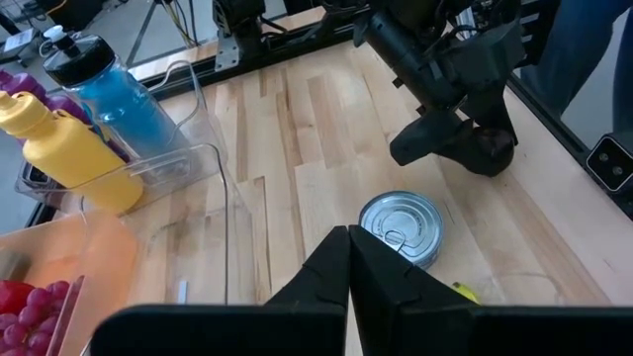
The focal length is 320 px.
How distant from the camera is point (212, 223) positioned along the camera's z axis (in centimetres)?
42.2

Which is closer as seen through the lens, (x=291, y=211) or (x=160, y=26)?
(x=291, y=211)

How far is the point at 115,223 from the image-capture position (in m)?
0.398

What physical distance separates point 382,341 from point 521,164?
0.372 meters

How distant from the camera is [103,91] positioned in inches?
14.24

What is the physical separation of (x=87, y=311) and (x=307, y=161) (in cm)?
30.0

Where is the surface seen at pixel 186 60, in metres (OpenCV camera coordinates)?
(-0.295, -0.267, 0.708)

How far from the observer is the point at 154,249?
418mm

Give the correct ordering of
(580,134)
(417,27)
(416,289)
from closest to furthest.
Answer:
(416,289)
(417,27)
(580,134)

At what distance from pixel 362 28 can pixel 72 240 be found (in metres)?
0.456

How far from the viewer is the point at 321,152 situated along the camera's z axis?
0.453 meters

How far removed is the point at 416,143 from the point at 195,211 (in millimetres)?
310

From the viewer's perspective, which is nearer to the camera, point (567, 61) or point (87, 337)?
point (87, 337)

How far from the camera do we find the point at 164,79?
2.164 feet

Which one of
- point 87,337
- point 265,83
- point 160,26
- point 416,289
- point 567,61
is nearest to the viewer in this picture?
point 416,289

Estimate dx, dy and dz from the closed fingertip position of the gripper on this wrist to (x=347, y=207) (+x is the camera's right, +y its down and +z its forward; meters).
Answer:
(0.024, 0.013, 0.279)

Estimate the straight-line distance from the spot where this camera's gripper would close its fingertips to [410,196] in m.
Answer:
0.246

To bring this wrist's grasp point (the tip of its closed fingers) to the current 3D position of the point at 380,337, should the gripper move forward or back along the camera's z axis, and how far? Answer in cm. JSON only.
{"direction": "back", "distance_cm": 3.9}

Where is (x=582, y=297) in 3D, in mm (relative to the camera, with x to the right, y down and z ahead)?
(228, 101, 274)

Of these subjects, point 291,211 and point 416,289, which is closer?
point 416,289

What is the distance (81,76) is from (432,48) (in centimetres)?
36.5

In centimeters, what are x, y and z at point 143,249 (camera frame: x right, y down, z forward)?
(-23.3, 9.1, 42.3)

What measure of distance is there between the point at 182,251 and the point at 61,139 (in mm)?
194

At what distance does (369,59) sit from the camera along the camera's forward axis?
55.8cm

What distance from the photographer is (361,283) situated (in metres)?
0.085

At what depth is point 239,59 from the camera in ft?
2.037

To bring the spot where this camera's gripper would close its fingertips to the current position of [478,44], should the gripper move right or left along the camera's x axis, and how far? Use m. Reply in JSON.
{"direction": "right", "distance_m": 0.124}
